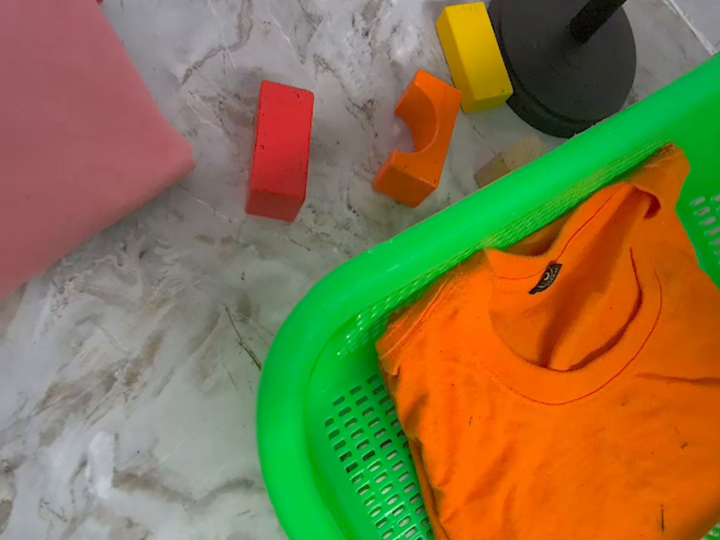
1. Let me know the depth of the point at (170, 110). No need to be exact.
~28 centimeters.
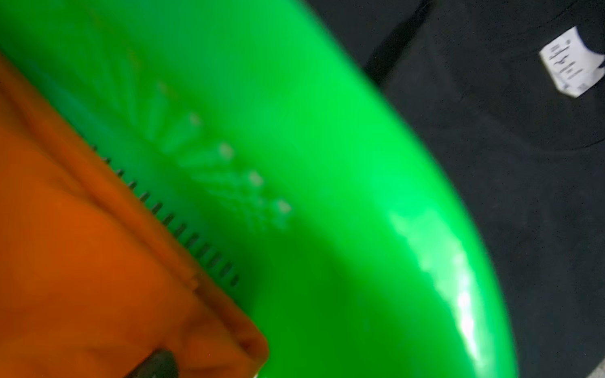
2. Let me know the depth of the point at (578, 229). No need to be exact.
~15 centimeters.
